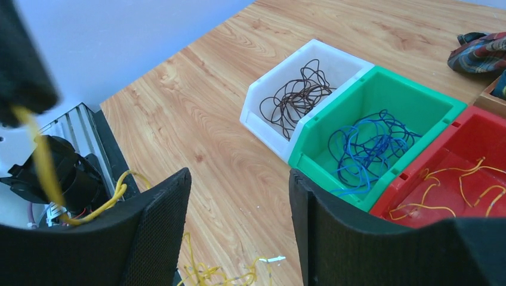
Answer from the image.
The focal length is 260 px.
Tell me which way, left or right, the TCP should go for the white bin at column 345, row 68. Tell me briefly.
Right.
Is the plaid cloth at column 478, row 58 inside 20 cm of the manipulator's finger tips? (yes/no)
No.
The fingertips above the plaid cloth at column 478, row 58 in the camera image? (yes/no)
No.
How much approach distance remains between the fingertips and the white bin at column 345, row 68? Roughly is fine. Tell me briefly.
26 cm or so.
